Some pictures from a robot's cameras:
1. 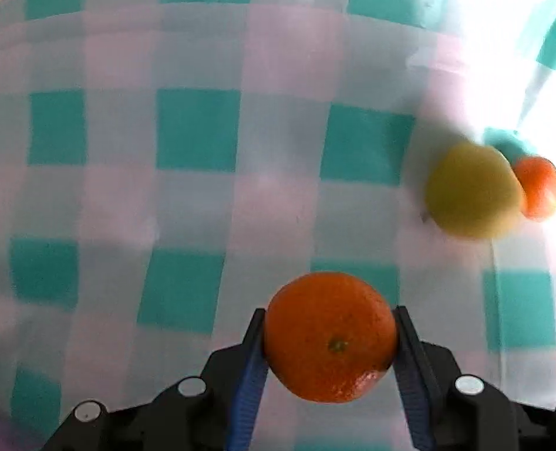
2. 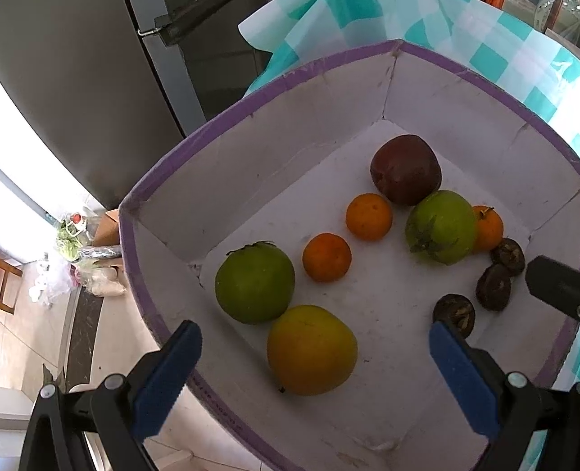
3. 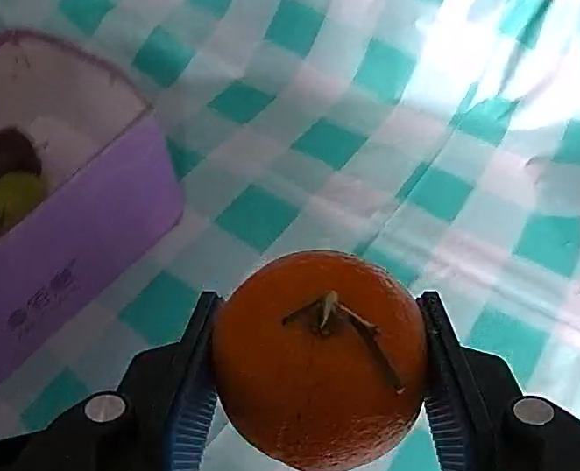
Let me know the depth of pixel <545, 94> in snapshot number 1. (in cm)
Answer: 18.7 cm
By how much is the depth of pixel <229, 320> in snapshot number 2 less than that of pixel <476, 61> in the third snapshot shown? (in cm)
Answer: 26.6 cm
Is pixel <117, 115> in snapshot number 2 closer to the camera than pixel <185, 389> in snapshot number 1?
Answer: no
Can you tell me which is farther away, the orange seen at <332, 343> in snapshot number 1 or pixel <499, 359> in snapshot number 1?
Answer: pixel <499, 359> in snapshot number 1
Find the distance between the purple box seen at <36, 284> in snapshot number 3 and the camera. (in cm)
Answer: 34.1 cm
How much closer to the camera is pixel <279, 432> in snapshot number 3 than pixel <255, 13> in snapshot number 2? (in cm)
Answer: 12.6 cm
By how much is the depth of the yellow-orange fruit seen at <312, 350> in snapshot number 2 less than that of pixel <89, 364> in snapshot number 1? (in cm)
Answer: 6.1 cm
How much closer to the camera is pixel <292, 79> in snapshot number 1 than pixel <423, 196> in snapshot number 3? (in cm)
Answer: 25.1 cm
